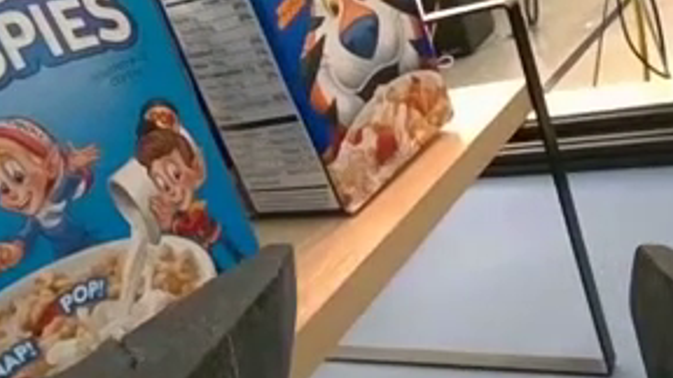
| depth margin the point at 646,232 over the point at 22,362 (millimeters) | 304 |
| depth margin the point at 454,36 over the point at 293,152 (millimeters) | 4021 |
| depth margin the point at 550,52 over the point at 480,353 (millimeters) | 3057 |
| d(the point at 293,152, the point at 646,232) (millimeters) | 293 |
| lens-to-point at 288,141 distance (millimeters) | 223 |
| 3D distance between the point at 550,52 and the point at 22,362 (millimeters) | 3546 |
| range the point at 288,141 to the point at 480,353 (millimeters) | 216 |
